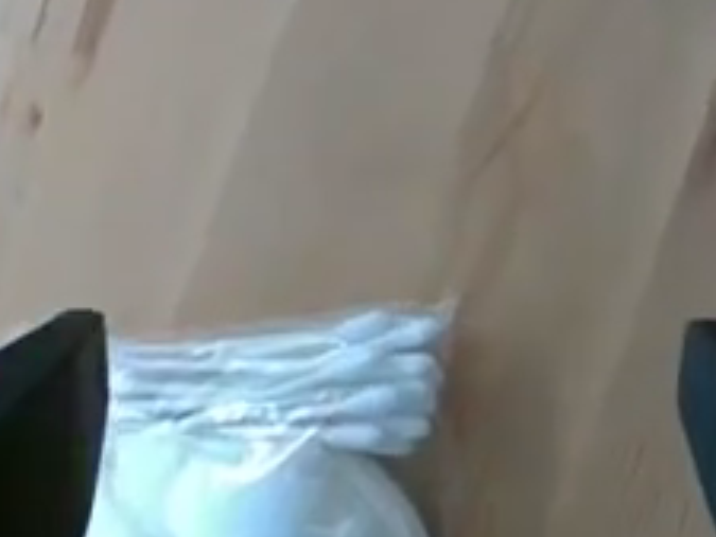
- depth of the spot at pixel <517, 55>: 211mm
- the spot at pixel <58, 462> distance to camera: 91mm
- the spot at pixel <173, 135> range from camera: 232mm
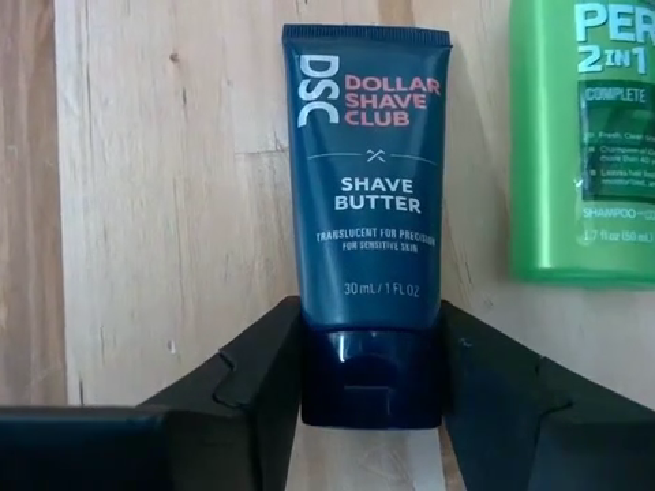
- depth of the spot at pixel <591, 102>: 100mm
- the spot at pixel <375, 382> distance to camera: 88mm
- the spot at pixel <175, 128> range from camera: 115mm
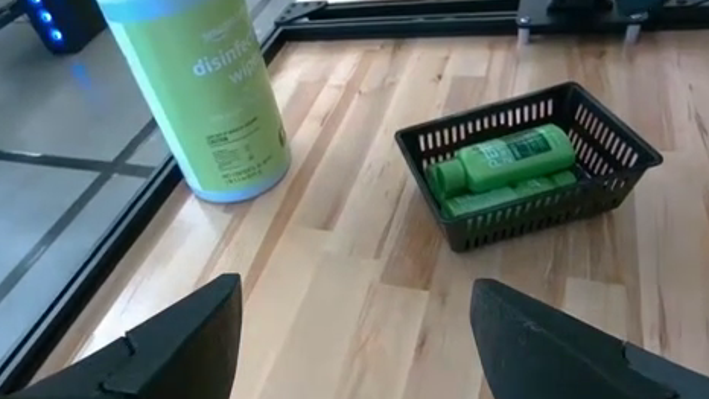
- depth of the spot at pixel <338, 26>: 669mm
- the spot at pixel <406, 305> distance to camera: 354mm
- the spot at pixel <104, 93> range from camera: 2813mm
